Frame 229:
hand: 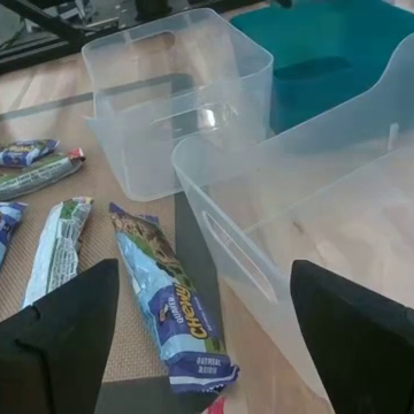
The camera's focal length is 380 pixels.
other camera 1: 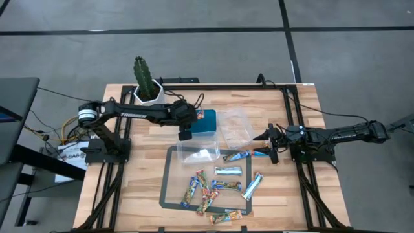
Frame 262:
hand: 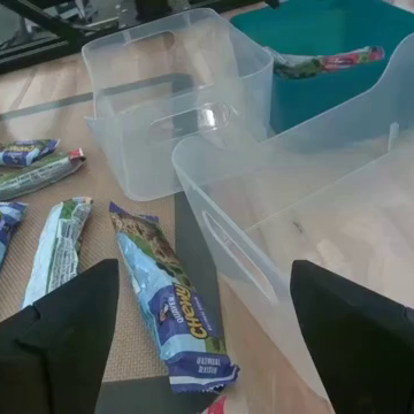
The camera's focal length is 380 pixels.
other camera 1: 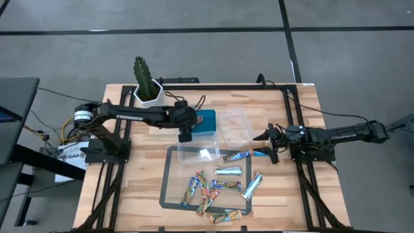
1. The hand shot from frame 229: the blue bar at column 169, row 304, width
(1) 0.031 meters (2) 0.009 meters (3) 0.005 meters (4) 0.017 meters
1
